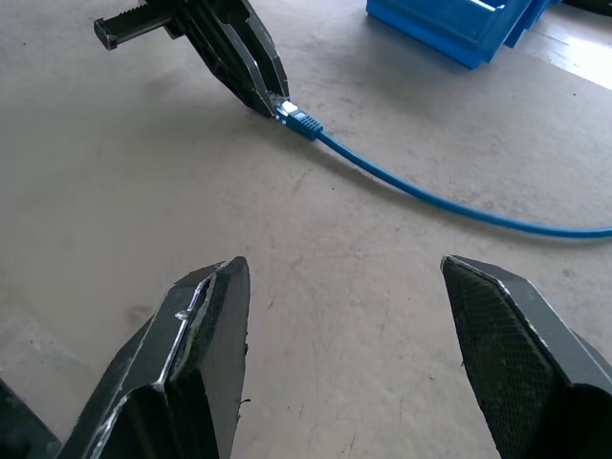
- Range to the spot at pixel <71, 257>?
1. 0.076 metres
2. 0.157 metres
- 2
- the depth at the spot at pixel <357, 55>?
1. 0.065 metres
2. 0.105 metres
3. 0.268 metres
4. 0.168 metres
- 3
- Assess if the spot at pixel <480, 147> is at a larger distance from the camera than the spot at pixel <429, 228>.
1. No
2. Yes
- 2
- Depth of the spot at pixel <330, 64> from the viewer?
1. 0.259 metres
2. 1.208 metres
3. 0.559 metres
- 1
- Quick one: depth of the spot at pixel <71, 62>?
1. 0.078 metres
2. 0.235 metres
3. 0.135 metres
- 2
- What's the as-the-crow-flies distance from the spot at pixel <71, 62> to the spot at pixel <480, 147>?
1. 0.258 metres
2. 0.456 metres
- 1
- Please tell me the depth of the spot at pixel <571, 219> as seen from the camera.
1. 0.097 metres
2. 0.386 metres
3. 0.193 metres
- 3
